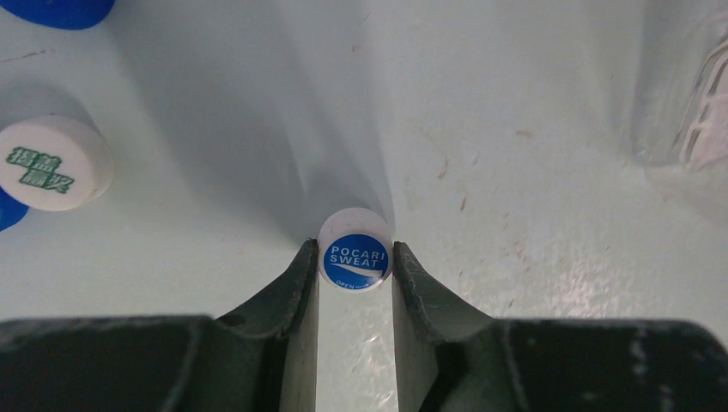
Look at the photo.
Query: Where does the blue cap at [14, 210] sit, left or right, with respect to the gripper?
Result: left
